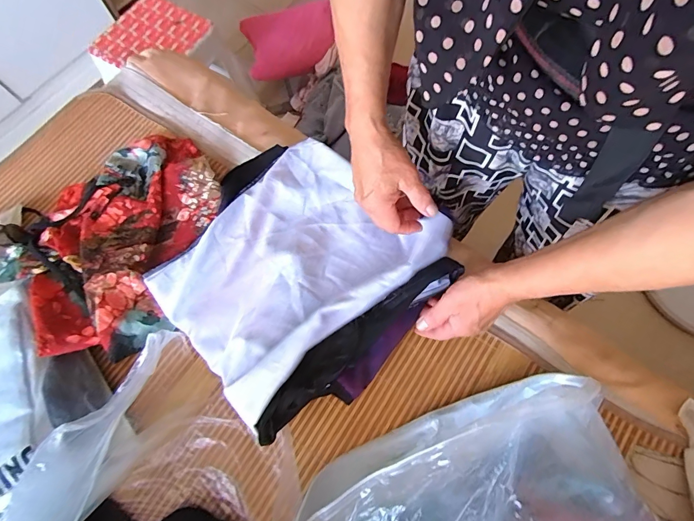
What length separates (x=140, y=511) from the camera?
422mm

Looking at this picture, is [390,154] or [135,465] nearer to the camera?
[390,154]

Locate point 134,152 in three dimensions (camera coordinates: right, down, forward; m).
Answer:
(-0.306, -0.155, 0.546)

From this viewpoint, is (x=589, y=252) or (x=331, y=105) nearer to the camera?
(x=589, y=252)

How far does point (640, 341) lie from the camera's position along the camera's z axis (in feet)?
3.044

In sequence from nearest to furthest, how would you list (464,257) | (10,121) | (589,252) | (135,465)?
(589,252), (135,465), (464,257), (10,121)

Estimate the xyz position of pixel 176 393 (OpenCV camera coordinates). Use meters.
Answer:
(-0.205, 0.160, 0.456)

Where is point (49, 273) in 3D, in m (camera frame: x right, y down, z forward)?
(-0.375, 0.017, 0.478)

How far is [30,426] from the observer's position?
0.410 metres

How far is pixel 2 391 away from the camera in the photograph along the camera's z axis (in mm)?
429

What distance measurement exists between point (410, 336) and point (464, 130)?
0.248 metres

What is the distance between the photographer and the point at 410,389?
1.493 ft

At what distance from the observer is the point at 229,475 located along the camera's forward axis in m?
0.425

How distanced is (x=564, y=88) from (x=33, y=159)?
727mm

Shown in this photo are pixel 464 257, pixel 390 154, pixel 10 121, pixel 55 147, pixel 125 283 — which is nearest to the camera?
pixel 390 154

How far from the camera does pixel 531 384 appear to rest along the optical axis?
1.392ft

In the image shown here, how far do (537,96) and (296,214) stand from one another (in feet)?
1.048

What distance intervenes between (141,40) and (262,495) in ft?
3.397

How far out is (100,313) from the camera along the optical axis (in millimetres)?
453

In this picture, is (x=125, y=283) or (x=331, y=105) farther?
(x=331, y=105)

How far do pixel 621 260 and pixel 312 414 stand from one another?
346mm

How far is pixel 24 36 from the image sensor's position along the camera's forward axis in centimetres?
115.4

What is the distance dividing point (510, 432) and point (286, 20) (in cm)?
122.5
